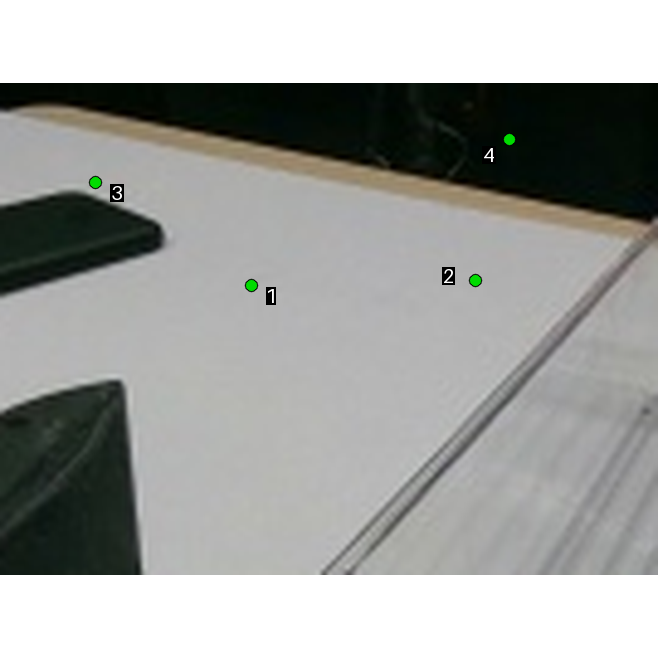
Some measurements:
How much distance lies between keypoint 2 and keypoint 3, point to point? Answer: The real-world distance between keypoint 2 and keypoint 3 is approximately 9.2 in.
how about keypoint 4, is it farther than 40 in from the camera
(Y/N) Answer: Y.
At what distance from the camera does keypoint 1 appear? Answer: In camera coordinates, keypoint 1 has a depth of 18.3 in.
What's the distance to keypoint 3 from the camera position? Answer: The camera's distance to keypoint 3 comes out to 23.4 in.
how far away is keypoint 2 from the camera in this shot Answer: The scene depth at keypoint 2 is 18.5 in.
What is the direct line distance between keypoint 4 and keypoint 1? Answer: Keypoint 1 lies at a distance from keypoint 4 of about 70.1 in.
